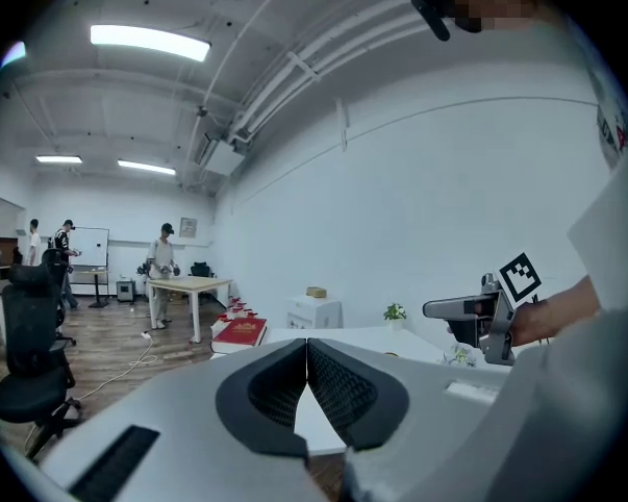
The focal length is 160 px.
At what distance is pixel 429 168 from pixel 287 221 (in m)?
1.369

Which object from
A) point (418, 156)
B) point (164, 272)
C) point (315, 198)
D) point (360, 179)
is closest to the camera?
point (418, 156)

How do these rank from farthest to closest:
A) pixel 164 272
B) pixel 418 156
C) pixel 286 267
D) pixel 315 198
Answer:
pixel 164 272, pixel 286 267, pixel 315 198, pixel 418 156

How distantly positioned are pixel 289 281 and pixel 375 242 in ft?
3.210

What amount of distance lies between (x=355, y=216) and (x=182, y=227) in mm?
4978

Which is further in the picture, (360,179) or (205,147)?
(205,147)

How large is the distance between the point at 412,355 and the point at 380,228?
0.764 m

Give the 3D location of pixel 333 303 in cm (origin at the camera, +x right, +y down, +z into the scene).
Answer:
(14.7, 38.5, 111.0)

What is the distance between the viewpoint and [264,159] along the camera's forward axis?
2.310m

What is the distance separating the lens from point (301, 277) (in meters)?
1.500

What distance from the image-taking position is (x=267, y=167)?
7.191 ft

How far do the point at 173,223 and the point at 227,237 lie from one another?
88.87 inches

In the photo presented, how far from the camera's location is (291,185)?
172.5 centimetres

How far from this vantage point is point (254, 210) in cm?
233.3

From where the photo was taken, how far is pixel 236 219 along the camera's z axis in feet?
9.354

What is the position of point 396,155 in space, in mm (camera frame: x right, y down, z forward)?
(575, -668, 945)

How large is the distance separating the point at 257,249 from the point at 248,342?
1.774 metres

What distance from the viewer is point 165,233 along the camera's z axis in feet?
6.794

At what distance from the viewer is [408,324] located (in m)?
0.827

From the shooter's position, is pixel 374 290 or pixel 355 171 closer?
pixel 374 290

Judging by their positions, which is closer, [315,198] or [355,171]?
[355,171]

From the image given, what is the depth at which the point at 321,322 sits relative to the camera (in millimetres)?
1000

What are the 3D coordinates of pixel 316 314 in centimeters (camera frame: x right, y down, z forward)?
(1.5, 40.5, 96.2)
